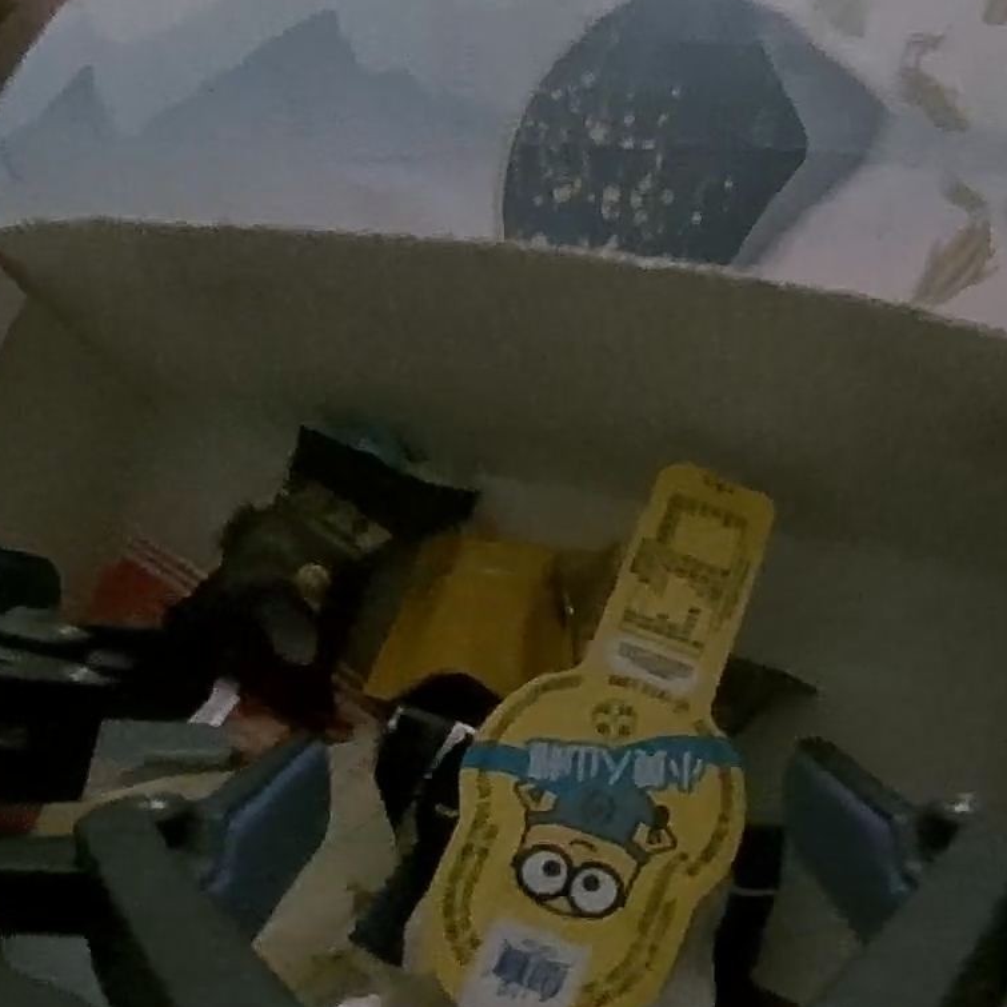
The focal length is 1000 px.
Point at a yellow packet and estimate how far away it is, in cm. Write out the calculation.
Position in the image: (599, 823)
Opposite edges: (488, 720), (743, 786)
Apparent span = √((743 − 488)² + (786 − 720)²) = 263 px
Physical span ≈ 5.0 cm
Depth = focal length × physical span ÷ apparent span = 1000 × 5.0 ÷ 263 = 19.0 cm
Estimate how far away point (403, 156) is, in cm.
34.5
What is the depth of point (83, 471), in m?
0.288
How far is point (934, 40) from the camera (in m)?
0.314
